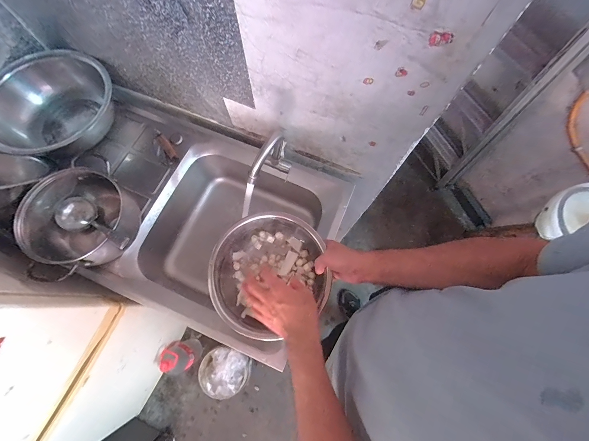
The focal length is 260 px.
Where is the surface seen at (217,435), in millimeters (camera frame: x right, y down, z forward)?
(-361, 1007, 1194)

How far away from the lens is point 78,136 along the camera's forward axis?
2.444 ft

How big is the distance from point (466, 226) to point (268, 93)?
1580mm

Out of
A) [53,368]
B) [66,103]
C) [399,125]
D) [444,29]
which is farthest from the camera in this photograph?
[66,103]

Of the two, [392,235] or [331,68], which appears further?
[392,235]

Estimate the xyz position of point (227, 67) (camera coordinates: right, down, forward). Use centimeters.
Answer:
(-14.5, -33.0, 54.7)

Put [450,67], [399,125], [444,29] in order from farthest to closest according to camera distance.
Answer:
[399,125] > [450,67] > [444,29]

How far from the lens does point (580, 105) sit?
3.128 ft

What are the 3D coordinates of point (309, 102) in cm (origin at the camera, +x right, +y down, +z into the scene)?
(3.1, -25.1, 54.2)

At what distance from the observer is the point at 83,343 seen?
611 millimetres

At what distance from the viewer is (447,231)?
1.649 meters

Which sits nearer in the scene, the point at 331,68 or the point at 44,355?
the point at 331,68

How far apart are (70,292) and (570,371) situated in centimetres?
80.5

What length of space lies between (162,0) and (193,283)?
0.672m

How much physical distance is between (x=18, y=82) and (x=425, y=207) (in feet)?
6.393

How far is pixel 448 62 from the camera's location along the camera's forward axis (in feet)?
1.203

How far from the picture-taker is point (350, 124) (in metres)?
0.552

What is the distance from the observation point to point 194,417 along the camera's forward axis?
47.83 inches

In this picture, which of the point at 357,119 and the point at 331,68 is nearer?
the point at 331,68

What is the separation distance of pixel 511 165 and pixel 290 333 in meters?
1.466

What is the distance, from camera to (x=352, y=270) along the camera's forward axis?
451mm

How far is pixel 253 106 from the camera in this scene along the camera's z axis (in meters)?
0.631

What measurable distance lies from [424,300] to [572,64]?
3.592ft
